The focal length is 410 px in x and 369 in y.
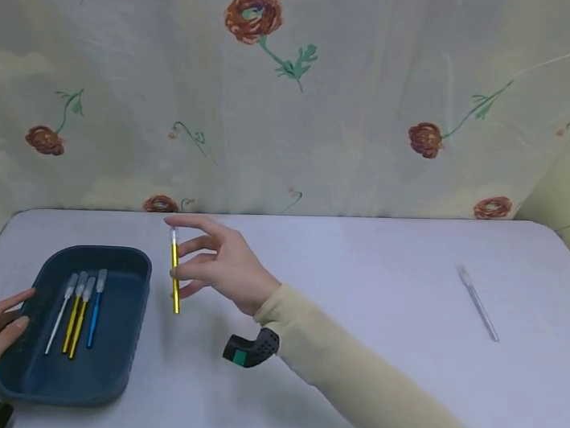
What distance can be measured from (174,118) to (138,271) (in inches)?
10.75

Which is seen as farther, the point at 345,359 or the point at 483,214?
the point at 483,214

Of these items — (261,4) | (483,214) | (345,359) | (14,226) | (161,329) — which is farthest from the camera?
(483,214)

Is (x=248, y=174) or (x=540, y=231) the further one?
(x=540, y=231)

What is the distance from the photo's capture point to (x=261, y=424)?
1.713ft

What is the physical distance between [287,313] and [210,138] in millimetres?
345

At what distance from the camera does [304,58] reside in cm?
54.7

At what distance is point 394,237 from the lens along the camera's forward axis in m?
0.760

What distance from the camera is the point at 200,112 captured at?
1.941 ft

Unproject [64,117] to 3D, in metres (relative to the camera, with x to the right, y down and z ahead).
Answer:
(-0.340, -0.164, 0.582)

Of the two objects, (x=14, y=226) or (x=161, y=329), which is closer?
(x=161, y=329)

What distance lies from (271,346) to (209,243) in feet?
0.549

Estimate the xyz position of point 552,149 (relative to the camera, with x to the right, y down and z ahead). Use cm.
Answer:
(40.8, -11.3, 69.9)

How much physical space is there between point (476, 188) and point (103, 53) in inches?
25.31

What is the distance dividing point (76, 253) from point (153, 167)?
7.86 inches

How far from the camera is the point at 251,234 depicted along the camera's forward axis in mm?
741

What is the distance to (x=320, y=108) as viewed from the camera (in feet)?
2.016

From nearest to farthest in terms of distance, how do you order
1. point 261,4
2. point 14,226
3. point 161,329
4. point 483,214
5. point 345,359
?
point 345,359
point 261,4
point 161,329
point 14,226
point 483,214

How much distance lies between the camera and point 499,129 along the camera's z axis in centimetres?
64.4

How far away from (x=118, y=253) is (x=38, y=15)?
38.2 cm

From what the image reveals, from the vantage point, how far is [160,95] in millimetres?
564

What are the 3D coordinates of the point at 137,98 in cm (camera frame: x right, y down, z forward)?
(-21.4, -18.5, 56.0)

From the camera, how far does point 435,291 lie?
2.259 feet
